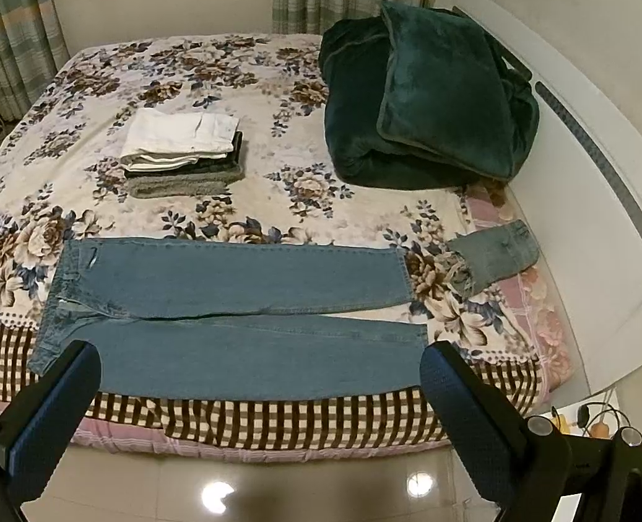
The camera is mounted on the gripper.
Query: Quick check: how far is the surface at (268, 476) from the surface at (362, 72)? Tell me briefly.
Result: Just about 121.4 centimeters.
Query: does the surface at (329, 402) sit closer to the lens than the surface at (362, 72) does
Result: yes
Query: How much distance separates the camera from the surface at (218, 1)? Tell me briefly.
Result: Somewhere near 158.8 centimeters.
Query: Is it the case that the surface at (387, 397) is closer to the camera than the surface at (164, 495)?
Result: yes
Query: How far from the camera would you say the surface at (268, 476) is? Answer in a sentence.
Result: The depth is 99.0 centimeters.
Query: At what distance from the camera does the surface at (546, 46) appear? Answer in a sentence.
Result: Its depth is about 92.1 centimeters.
